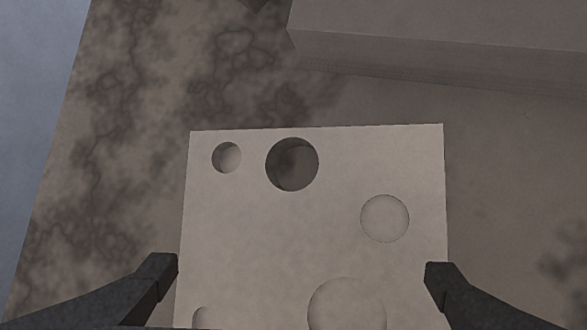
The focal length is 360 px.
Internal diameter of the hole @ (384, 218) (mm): 24
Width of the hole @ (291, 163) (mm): 30
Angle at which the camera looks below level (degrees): 73
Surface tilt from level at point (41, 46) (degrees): 90
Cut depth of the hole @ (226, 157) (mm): 11
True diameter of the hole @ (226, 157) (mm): 18
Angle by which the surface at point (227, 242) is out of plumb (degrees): 90
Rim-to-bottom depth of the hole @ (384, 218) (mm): 4
